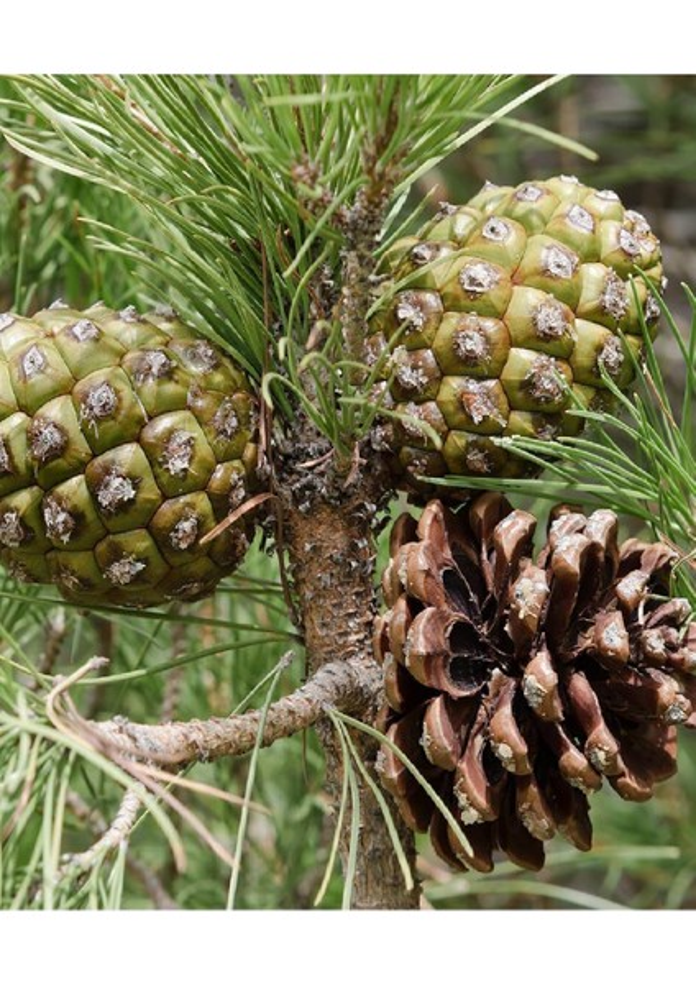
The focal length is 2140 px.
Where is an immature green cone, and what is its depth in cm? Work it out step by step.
Pixel: (509, 324)
Endpoints: (398, 455), (618, 199)
Span in pixels = sqrt((618 - 398)^2 + (455 - 199)^2) = 338 px
Actual span: about 9.2 cm
Depth = focal length * actual span / span in pixels = 2140 * 9.2 / 338 = 58.2 cm
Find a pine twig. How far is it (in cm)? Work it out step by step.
Pixel: (235, 728)
Endpoints: (64, 728), (376, 691)
Span in pixels = sqrt((376 - 64)^2 + (728 - 691)^2) = 314 px
Actual span: about 8.2 cm
Depth = focal length * actual span / span in pixels = 2140 * 8.2 / 314 = 55.9 cm
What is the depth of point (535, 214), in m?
0.59
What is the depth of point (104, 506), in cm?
56.9
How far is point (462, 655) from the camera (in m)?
0.58
